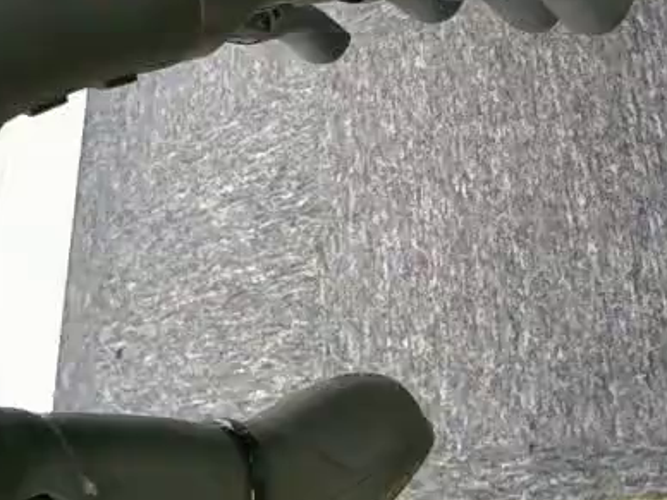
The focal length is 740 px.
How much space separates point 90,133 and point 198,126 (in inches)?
11.68

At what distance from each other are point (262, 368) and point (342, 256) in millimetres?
171

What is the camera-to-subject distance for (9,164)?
1190 millimetres

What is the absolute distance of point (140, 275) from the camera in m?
1.094

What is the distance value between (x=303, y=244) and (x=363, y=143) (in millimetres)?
139

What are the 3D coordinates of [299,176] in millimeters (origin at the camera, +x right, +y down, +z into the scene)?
(-38, -90, 906)

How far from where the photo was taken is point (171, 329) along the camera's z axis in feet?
3.352

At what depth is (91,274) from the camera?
3.879ft

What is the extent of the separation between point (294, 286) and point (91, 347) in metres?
0.415

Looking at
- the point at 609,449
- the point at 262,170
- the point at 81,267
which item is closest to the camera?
the point at 609,449

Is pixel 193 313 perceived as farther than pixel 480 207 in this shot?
Yes

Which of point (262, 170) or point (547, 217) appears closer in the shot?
point (547, 217)

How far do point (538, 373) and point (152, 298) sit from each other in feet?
1.958

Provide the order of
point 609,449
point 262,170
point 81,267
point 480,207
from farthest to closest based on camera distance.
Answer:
point 81,267
point 262,170
point 480,207
point 609,449

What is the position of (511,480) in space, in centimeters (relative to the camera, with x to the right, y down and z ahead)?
(15.8, 20.4, 65.1)

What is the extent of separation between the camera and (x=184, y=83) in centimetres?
111.8

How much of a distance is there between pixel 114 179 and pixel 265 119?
338 mm

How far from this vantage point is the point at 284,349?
873mm

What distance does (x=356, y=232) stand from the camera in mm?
827

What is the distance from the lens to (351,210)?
838 mm

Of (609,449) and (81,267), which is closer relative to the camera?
(609,449)

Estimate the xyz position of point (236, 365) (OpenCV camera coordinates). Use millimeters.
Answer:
(-113, 137, 924)

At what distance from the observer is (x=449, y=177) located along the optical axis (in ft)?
2.468
